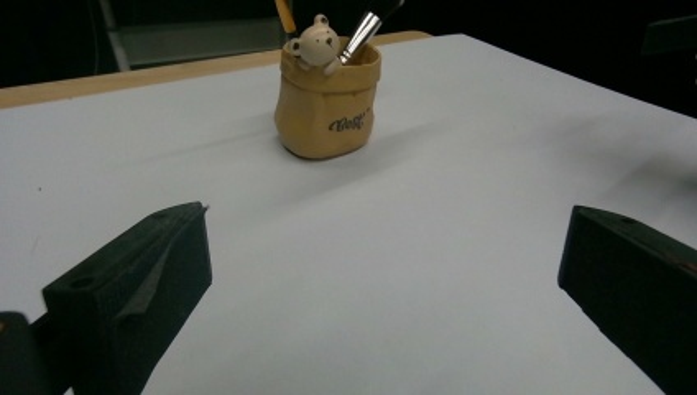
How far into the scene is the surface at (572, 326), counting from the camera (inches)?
7.8 inches

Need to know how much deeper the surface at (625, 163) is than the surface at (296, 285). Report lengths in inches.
5.6 inches

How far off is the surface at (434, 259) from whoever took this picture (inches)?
8.9 inches

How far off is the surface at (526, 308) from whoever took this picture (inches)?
8.1 inches

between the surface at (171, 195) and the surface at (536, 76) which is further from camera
the surface at (536, 76)

